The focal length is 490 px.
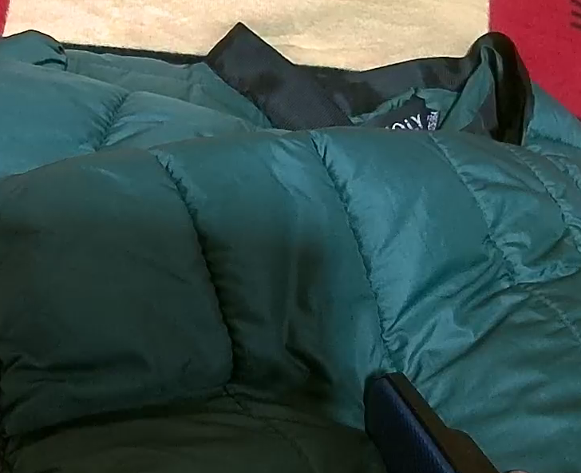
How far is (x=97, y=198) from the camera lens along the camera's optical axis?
0.335ft

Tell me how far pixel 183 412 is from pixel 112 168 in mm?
57

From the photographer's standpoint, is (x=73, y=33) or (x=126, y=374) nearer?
(x=126, y=374)

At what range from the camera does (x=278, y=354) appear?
108mm

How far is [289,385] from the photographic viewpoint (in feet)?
0.356

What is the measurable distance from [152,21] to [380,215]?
0.557 ft

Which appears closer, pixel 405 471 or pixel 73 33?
pixel 405 471

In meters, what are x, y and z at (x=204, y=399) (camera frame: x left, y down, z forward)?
(0.017, 0.035, 0.099)

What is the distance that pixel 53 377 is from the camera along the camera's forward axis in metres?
0.086

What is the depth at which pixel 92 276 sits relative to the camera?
0.095m

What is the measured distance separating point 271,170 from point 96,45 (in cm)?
15.9

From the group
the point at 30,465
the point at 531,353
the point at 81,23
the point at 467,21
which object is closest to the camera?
the point at 30,465

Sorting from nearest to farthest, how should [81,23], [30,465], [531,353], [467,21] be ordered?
[30,465] < [531,353] < [81,23] < [467,21]

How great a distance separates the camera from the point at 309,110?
219mm

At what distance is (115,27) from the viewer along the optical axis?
225 millimetres

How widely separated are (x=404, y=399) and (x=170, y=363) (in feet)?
0.166

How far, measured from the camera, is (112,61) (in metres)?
0.208

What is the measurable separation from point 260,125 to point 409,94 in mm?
88

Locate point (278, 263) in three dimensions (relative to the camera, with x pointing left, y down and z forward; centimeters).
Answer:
(0.3, 0.6, 11.5)

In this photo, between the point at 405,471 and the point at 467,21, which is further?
the point at 467,21

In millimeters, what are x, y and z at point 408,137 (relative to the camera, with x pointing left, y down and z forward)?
(-38, -31, 152)

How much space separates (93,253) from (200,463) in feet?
0.158

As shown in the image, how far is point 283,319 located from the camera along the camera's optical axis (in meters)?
0.111
